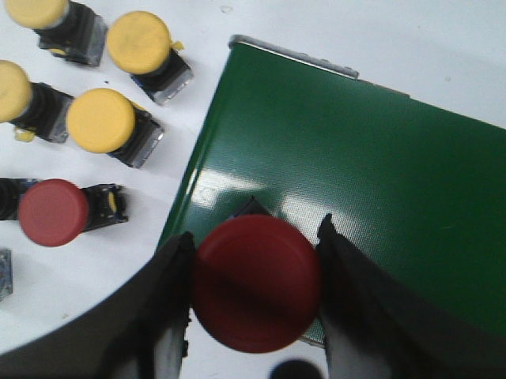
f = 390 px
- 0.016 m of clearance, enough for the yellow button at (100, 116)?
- no
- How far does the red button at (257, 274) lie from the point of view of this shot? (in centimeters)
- 10.8 cm
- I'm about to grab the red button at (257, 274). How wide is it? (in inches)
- 1.4 in
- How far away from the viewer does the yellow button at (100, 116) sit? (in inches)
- 8.9 in
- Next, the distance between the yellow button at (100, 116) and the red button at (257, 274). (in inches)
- 6.3 in
